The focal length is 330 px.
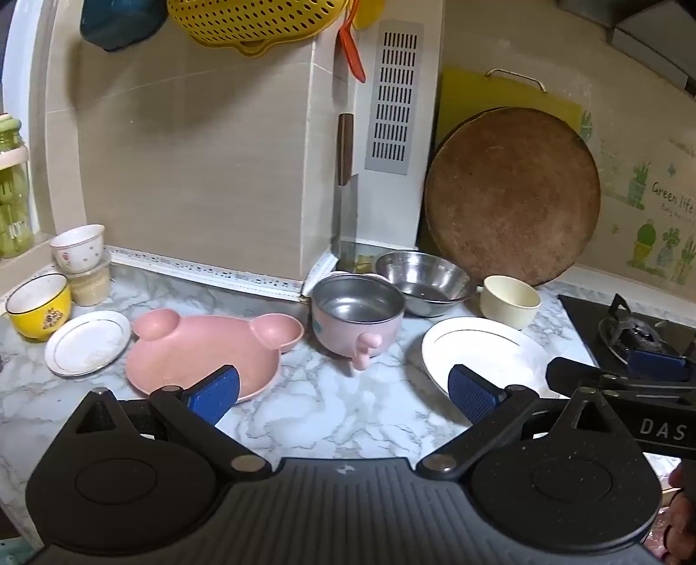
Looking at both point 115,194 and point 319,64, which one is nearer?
point 319,64

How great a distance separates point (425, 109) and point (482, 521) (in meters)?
0.60

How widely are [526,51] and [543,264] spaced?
48.9cm

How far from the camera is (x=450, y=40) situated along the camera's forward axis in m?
0.53

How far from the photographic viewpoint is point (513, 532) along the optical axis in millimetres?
37

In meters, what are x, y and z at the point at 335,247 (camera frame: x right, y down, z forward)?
(-0.016, -0.073, 0.569)

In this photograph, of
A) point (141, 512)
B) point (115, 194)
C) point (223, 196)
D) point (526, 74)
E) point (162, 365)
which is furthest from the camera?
point (526, 74)

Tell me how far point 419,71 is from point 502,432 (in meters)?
0.59

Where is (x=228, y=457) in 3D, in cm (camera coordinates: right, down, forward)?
(-2.6, 3.7, 6.2)

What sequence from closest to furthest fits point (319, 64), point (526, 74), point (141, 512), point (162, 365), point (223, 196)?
point (141, 512) < point (319, 64) < point (162, 365) < point (223, 196) < point (526, 74)

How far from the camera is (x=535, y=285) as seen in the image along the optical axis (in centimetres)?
62.2

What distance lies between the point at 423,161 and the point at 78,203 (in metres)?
0.68

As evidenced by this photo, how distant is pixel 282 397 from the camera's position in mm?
355

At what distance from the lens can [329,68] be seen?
361mm

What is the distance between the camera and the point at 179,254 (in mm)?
476

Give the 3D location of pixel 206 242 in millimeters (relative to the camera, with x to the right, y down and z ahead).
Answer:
(-204, -70, 451)

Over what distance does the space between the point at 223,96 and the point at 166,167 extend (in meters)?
0.14

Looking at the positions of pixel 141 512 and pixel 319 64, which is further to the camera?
pixel 319 64

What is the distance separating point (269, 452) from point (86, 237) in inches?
19.77

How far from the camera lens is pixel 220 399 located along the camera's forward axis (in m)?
0.12

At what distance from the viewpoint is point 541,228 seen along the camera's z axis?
0.56m

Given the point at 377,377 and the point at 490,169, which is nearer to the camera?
the point at 377,377

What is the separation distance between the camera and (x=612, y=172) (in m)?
0.56
